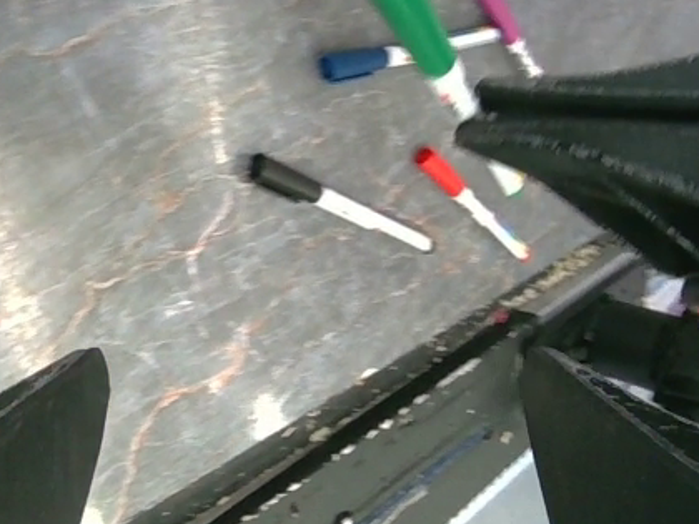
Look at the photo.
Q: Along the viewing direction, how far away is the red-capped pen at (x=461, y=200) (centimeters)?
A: 43.5 centimeters
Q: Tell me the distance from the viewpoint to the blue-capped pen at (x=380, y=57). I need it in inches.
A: 14.0 inches
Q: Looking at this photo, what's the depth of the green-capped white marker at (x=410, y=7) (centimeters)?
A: 15.7 centimeters
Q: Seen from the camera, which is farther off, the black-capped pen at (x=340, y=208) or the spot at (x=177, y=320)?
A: The black-capped pen at (x=340, y=208)
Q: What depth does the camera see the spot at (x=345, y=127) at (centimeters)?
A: 36.1 centimeters
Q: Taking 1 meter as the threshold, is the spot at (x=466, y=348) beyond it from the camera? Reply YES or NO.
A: NO
